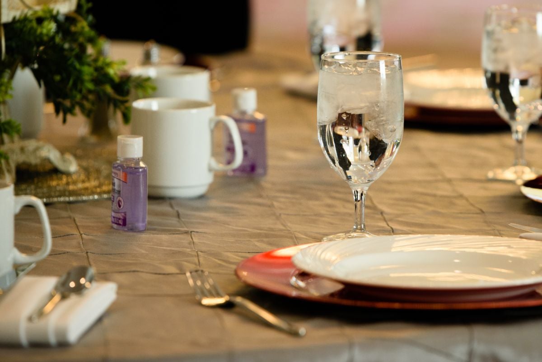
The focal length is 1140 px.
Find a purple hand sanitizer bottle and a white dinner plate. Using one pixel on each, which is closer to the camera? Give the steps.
Purple hand sanitizer bottle: pixel (128, 185), depth ≈ 114.8 cm
White dinner plate: pixel (447, 89), depth ≈ 183.0 cm
Compare the depths: 114.8 < 183.0
Closer to the camera: purple hand sanitizer bottle
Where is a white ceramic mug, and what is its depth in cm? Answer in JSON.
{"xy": [180, 144], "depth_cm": 127.2}
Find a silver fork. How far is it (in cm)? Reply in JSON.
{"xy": [224, 299], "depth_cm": 93.8}
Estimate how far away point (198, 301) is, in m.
0.954
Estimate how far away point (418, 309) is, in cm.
92.4
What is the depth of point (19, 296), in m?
0.890
